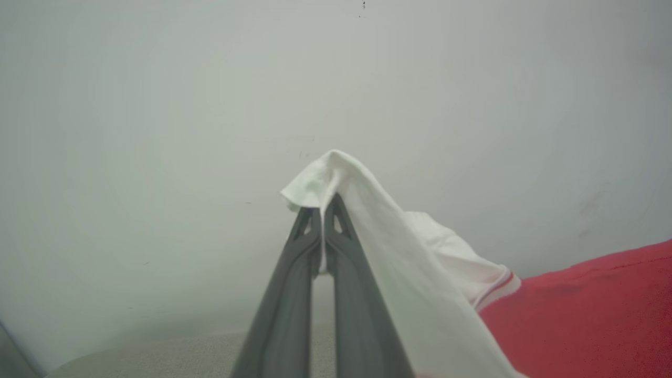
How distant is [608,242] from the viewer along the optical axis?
67.9cm

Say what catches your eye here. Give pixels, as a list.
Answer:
- white sleeve [363,210]

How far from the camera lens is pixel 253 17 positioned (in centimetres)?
41.3

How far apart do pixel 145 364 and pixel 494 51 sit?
0.765 meters

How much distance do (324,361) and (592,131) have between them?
730mm

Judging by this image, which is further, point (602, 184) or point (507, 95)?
point (602, 184)

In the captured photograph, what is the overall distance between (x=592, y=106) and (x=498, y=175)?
25.7 cm

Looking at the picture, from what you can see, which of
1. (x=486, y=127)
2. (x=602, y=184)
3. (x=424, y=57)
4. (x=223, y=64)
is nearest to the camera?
(x=223, y=64)

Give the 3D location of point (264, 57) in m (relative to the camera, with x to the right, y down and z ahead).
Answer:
(-0.117, -0.207, 0.430)

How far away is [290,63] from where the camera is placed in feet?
1.438

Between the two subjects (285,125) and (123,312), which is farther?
(123,312)

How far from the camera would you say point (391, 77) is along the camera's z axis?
468 mm

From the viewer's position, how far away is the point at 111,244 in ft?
1.644

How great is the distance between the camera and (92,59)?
0.396m

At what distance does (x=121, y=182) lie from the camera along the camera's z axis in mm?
464

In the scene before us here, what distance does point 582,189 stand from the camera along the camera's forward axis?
23.85 inches

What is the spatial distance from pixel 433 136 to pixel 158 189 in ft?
1.761

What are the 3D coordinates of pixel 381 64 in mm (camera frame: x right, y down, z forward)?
(85, -207, 459)
